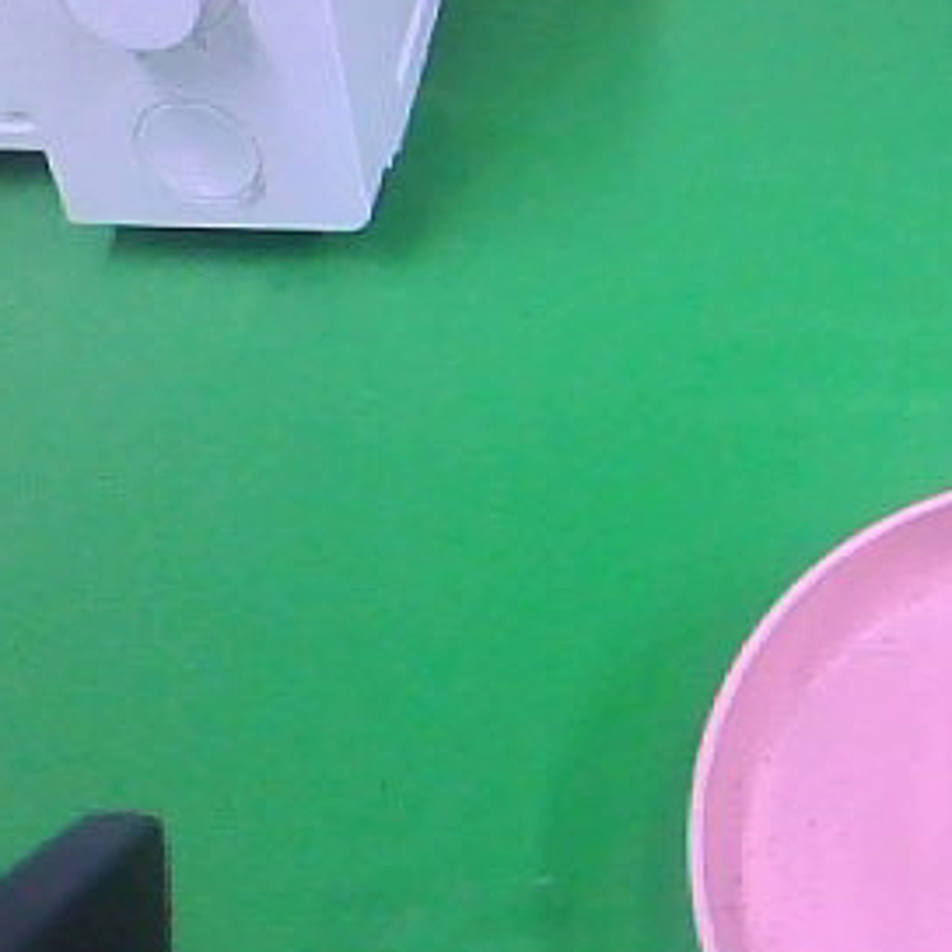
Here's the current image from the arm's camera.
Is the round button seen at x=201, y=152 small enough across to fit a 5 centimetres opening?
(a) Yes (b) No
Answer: (a)
